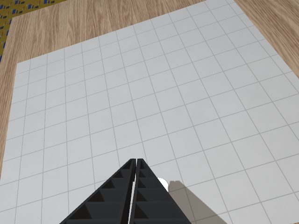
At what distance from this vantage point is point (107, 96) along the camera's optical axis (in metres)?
0.302

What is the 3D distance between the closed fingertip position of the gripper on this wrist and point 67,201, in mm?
132

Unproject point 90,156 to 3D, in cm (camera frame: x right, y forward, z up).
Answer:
(-7.1, 26.1, -5.4)

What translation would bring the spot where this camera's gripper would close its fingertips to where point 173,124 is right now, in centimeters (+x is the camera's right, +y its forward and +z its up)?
(3.9, 10.5, 2.3)

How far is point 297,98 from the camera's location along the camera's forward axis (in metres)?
0.246

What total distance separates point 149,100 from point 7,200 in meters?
0.208

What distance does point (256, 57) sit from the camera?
0.937 feet

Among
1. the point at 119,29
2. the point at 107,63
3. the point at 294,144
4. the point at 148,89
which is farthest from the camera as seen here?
the point at 119,29

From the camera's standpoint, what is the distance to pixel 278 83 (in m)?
0.260

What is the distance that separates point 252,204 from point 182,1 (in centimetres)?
33.5

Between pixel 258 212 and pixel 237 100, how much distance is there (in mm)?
123

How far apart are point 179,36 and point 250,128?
0.589ft

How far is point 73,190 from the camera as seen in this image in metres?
0.243

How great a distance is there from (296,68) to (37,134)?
1.132ft

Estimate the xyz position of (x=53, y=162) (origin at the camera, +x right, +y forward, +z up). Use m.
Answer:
(-0.119, 0.266, -0.063)

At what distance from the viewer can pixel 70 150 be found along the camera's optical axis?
0.270 m

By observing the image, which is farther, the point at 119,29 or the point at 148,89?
the point at 119,29

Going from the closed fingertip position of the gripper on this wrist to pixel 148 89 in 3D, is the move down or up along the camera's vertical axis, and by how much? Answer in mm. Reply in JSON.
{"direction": "up", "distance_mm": 68}

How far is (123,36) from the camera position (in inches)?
14.22

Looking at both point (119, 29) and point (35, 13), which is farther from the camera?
point (35, 13)

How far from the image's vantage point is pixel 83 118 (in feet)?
0.955

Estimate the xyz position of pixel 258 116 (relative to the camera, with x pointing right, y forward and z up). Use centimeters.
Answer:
(12.3, 24.5, -0.5)

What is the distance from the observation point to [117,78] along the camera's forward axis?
0.316 metres

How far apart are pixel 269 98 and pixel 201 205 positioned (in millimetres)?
146

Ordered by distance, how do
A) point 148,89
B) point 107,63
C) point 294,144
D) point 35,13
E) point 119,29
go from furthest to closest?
1. point 35,13
2. point 119,29
3. point 107,63
4. point 148,89
5. point 294,144

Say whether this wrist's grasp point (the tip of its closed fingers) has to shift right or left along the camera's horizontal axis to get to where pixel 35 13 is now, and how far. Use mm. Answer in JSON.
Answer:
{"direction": "left", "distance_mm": 234}
